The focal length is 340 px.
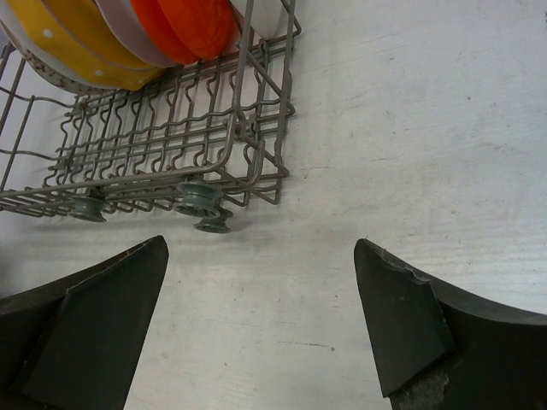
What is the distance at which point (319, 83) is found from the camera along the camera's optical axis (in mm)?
291

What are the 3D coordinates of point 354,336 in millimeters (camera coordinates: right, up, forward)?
(54, -85, 223)

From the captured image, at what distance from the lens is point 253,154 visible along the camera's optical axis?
305 millimetres

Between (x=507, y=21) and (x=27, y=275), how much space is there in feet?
1.88

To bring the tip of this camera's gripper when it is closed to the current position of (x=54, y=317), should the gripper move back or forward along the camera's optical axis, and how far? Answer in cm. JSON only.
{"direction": "back", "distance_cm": 7.6}

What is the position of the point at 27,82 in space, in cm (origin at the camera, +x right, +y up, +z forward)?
(-45.5, 23.6, 61.2)

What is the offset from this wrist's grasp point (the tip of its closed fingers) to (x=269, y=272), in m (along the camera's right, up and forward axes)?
(0.003, -0.033, 0.117)

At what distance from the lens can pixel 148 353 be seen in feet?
1.00

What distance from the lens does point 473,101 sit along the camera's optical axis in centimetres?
22.5

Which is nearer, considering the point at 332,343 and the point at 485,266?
the point at 485,266

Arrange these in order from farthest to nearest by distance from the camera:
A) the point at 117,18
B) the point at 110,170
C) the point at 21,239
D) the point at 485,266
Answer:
the point at 21,239, the point at 110,170, the point at 117,18, the point at 485,266

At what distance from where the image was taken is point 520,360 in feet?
0.17

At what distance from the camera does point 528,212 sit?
0.636 ft

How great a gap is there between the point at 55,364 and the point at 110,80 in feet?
1.07

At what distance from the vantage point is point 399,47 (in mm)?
263

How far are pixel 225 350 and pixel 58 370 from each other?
0.678 ft

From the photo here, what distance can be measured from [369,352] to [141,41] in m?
0.33

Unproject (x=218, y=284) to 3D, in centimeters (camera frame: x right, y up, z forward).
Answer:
(-4.8, -6.4, 28.8)

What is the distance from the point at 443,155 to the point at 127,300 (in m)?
0.21

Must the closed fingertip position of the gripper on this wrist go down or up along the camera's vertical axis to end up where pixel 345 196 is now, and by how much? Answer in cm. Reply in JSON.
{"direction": "up", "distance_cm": 2.6}

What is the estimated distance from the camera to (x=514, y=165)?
0.667ft

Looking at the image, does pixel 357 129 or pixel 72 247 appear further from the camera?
pixel 72 247

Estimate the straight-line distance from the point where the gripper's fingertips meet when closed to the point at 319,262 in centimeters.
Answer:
10.9

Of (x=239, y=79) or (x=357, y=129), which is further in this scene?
(x=357, y=129)

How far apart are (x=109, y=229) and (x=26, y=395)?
1.111ft

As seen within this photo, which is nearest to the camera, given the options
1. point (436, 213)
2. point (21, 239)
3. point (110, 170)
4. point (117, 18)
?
point (436, 213)

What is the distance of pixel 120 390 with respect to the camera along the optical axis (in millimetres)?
107
